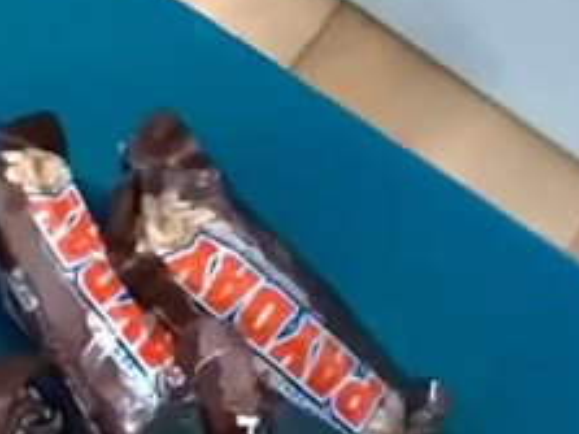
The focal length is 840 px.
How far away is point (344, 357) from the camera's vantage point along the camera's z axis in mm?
183

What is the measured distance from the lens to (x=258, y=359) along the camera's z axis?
0.174m

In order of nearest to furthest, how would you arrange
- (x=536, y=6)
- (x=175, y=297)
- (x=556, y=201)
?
(x=175, y=297), (x=536, y=6), (x=556, y=201)

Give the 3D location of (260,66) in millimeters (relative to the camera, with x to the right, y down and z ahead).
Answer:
(-6, -29, 169)

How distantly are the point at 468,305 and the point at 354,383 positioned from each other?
0.029m

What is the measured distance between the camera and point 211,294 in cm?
17.3

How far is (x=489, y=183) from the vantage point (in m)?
0.260

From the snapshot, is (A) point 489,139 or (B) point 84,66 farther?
(A) point 489,139

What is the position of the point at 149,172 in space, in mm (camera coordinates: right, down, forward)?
(-31, -9, 181)

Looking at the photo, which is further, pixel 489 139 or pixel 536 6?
pixel 489 139

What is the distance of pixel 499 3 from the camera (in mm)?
247

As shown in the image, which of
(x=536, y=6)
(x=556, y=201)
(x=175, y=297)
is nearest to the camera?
(x=175, y=297)

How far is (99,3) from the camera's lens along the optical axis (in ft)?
0.579

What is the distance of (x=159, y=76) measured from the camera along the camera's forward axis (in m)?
0.183

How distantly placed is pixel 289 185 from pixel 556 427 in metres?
0.081

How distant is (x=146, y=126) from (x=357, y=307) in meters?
0.065

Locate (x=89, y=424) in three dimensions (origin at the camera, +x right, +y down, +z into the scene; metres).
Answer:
(-0.041, 0.042, 0.165)

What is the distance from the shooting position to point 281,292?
17.9 centimetres

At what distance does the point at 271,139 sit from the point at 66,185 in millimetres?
45

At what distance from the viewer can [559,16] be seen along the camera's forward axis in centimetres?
24.0

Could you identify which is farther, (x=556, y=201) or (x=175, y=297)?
(x=556, y=201)

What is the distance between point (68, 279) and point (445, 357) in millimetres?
88

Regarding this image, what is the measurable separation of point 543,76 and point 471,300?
98mm
